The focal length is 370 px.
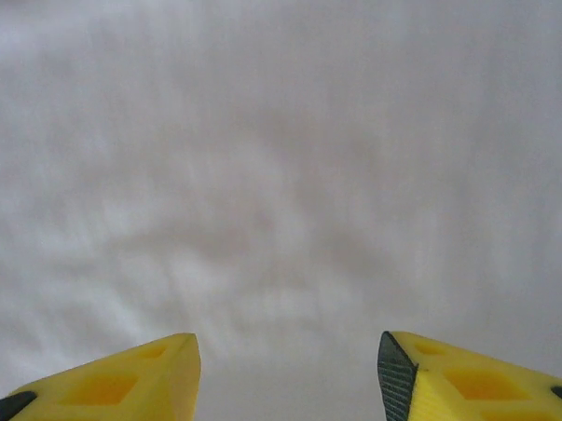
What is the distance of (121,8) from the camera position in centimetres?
15.5

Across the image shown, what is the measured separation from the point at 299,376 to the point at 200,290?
0.060 metres

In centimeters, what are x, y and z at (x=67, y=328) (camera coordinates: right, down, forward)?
(-11.1, 6.2, 19.0)

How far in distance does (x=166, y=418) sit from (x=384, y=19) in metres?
0.142

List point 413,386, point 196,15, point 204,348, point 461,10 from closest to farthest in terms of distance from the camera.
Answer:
point 413,386, point 461,10, point 196,15, point 204,348

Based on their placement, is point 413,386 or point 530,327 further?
point 530,327

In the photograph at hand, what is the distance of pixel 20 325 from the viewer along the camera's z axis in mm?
195

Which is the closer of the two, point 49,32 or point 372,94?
point 372,94

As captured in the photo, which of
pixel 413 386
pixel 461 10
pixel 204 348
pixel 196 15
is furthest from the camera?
pixel 204 348

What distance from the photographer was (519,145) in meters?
0.132

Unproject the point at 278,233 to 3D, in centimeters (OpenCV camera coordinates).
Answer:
(-0.1, 1.0, 15.7)

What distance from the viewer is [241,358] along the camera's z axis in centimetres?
17.1

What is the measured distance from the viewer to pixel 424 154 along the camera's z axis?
0.139 meters

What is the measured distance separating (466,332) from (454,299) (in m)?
0.015

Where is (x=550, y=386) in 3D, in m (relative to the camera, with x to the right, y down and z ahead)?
(0.047, 0.031, 0.063)

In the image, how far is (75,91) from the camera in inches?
6.53

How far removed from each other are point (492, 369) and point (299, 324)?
0.329 feet

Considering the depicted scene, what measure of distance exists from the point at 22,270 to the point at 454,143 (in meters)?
0.213

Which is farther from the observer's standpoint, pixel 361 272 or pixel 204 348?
pixel 204 348

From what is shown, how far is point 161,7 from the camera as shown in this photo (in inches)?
5.95

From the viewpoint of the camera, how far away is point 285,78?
145 millimetres

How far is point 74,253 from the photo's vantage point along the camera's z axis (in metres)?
0.180

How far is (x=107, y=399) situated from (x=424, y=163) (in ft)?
0.411
